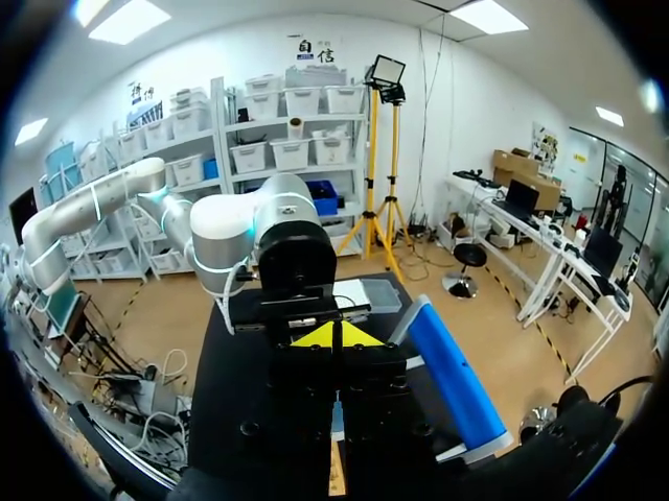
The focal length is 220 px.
**Question:** I want the one farther from the camera, pixel (261, 310) or pixel (455, 137).
**Answer:** pixel (455, 137)

**Question:** What's the camera depth reading for pixel (204, 285) in centimetres? Digits only.
**Answer:** 33.3

**Question:** How far is pixel (271, 206) from where the picture was taken in centimetres? Digits only.
**Answer:** 29.0

**Question:** How far from the camera would you say pixel (237, 163) is in centimetres? Digits only.
**Answer:** 155.3

**Question:** which one is more distant pixel (393, 338) or pixel (251, 324)
**Answer:** pixel (393, 338)

**Question:** I need the actual distance from pixel (237, 163) to pixel (393, 338), not the on-screen one. Give it in centimetres. Digits only.
**Answer:** 169.7

